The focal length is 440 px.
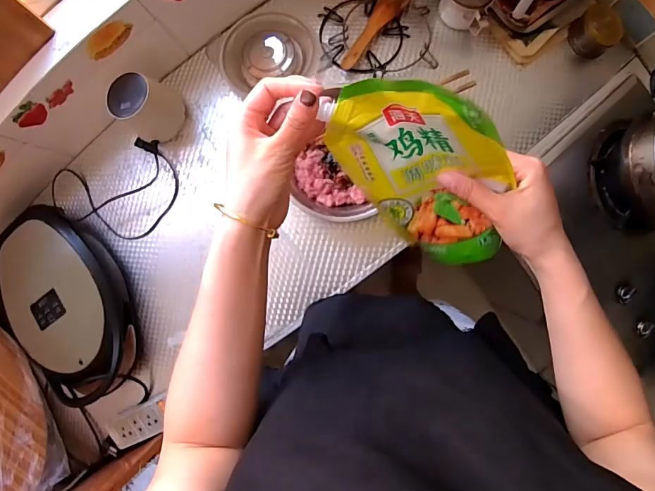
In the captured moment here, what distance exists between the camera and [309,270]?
720 mm

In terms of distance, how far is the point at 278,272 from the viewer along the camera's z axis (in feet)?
2.335

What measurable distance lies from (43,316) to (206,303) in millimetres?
487

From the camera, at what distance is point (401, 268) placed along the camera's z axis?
141.7 centimetres

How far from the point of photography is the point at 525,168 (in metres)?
0.329

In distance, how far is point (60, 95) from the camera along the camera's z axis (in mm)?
546

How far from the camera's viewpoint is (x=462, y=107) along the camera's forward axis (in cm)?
27.4

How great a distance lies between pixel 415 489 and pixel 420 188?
0.837ft

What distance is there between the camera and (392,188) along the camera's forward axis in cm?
38.1

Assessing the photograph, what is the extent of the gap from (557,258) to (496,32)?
0.538 m

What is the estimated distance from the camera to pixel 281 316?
71.6 centimetres

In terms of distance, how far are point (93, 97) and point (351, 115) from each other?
51.1 cm

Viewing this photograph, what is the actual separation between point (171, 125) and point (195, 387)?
495 mm

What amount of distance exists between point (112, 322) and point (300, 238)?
34.5 cm

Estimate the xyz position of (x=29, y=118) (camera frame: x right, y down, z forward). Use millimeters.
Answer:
(-456, -184, 525)

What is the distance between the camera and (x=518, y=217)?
0.334 metres

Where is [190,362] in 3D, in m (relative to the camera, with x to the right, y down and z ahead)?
(-0.118, 0.102, 0.353)

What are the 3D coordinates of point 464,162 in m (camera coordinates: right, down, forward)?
(0.113, -0.067, 0.342)
